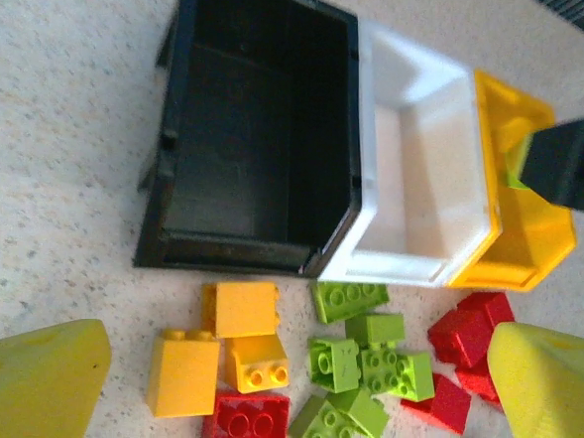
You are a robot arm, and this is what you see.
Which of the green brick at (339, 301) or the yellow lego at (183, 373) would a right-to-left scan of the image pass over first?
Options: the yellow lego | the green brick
the green brick
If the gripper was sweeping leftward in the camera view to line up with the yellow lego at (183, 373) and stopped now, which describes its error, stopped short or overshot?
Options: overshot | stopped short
stopped short
